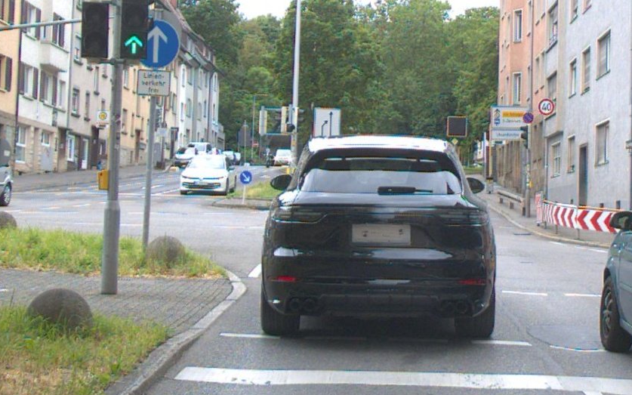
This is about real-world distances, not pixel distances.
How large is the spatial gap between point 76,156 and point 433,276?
64.8m

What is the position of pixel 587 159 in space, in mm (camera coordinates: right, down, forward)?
(9522, -1252, 42231)

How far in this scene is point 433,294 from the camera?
9.34 metres

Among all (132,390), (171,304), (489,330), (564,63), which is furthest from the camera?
(564,63)

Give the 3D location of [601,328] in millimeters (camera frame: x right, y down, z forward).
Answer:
(2647, 1156, 11226)

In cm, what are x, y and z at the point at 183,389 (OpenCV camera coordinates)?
(-85, 117, 793)

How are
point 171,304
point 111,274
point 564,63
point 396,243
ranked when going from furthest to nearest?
point 564,63 > point 111,274 > point 171,304 > point 396,243

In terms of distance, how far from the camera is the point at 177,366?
8.64m

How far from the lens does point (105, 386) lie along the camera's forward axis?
286 inches

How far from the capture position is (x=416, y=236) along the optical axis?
9.33 metres

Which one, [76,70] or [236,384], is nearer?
[236,384]

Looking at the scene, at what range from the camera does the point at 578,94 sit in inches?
1712

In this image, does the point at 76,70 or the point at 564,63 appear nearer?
the point at 564,63

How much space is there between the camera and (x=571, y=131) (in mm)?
44671

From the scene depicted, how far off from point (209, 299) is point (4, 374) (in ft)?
17.5

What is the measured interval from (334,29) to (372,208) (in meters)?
49.7

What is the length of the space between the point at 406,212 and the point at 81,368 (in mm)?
2826

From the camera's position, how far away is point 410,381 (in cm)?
825

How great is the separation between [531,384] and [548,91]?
4334 centimetres

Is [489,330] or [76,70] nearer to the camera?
[489,330]

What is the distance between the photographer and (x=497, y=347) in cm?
969

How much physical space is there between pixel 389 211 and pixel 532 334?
196cm

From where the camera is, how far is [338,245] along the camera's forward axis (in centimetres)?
940
